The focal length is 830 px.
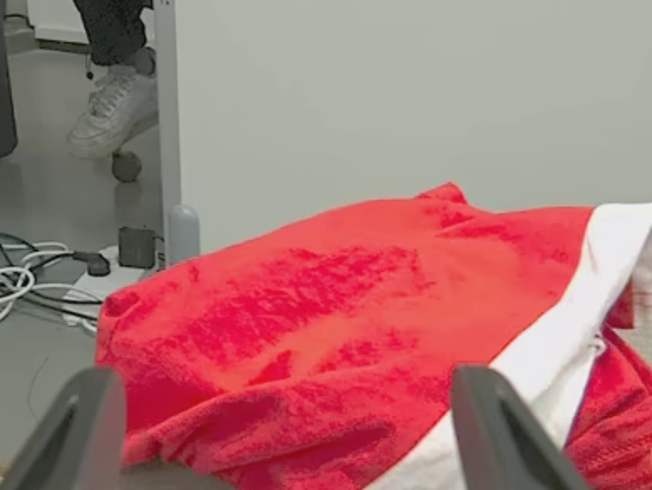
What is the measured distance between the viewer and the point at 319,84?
831 mm

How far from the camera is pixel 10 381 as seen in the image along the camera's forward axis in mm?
956

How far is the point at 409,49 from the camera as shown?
0.786 metres

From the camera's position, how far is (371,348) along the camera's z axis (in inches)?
11.31

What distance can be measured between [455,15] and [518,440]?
0.713 meters

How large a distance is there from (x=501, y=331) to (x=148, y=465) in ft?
0.490

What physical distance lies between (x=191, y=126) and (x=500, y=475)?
0.844 m

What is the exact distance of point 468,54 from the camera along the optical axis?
769 millimetres

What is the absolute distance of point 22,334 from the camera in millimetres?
1046

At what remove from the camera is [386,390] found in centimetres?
26.4

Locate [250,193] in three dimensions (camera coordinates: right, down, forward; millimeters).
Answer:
(-81, -54, 905)

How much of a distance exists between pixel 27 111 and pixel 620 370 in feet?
5.970

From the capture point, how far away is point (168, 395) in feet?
1.016

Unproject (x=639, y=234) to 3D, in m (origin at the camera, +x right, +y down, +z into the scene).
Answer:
(0.114, -0.004, 0.304)

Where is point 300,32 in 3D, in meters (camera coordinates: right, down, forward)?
(-0.024, -0.206, 0.817)

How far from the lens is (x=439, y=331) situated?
0.280 m
